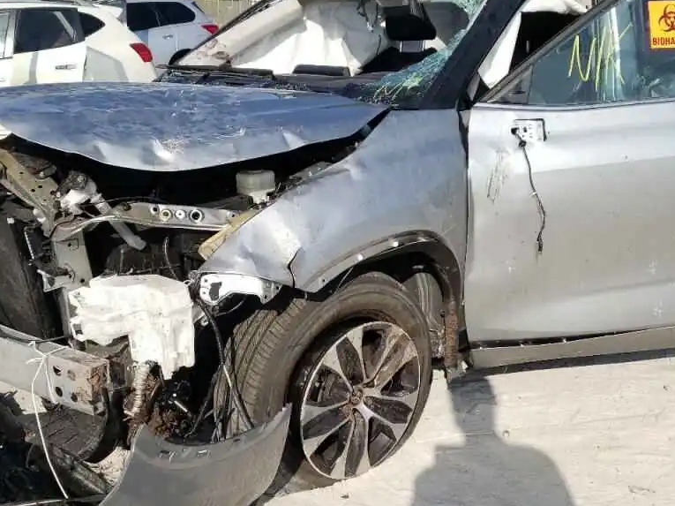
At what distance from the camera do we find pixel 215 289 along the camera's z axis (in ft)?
8.47

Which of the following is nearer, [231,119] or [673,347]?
[231,119]

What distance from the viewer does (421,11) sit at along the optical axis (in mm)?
4240

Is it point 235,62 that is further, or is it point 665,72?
point 235,62

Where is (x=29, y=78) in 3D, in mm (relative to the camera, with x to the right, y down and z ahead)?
(-3164, -1794, 8763)

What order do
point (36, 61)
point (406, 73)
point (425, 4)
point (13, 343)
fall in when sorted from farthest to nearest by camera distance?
1. point (36, 61)
2. point (425, 4)
3. point (406, 73)
4. point (13, 343)

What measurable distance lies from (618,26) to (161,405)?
2.38 metres

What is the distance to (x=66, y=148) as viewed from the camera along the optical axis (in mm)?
2558

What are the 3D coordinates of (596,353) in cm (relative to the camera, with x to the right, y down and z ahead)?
(108, 42, 364)

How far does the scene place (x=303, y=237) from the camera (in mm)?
2711

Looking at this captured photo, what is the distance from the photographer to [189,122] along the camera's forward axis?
285 cm

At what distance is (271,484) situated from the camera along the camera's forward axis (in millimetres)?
3044

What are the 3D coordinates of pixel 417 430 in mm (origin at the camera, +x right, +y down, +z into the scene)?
(341, 756, 3688)

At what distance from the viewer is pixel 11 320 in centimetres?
294

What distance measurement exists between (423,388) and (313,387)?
0.54 meters

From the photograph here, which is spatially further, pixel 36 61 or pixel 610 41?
pixel 36 61

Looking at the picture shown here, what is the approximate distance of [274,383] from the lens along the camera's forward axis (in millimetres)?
2809

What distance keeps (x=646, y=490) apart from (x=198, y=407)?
5.62 feet

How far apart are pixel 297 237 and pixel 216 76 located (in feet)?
5.52

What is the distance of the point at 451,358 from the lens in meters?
3.48

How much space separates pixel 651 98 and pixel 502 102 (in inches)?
28.4

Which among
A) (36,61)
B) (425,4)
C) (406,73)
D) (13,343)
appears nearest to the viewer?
(13,343)

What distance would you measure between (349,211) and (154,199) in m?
0.67
